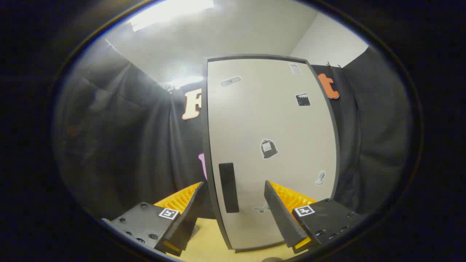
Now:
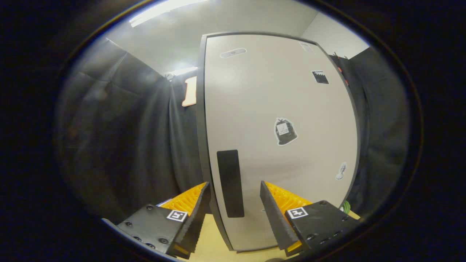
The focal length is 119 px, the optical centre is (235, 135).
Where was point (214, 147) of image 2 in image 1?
[217, 160]
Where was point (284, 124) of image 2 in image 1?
[267, 143]
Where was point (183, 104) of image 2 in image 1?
[183, 117]
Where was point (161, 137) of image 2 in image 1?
[162, 147]
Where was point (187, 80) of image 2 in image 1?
[187, 94]
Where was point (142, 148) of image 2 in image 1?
[145, 157]
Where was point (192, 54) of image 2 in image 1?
[192, 65]
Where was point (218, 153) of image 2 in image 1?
[219, 165]
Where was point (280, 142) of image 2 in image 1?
[264, 157]
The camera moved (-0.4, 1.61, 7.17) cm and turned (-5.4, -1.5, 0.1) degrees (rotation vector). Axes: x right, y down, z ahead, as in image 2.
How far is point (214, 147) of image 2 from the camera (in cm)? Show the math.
In image 1: (217, 160)
Lens distortion: small
With the camera's turn undone = (217, 160) rotated by (5.4, 1.5, -0.1) degrees = (220, 148)
Disparity in x = 220 - 214 = 6 px, too small to triangulate
Depth ≈ 19.3 cm
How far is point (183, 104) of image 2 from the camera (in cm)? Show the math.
In image 1: (183, 117)
Lens distortion: too large to triangulate
Depth ≈ 85.6 cm
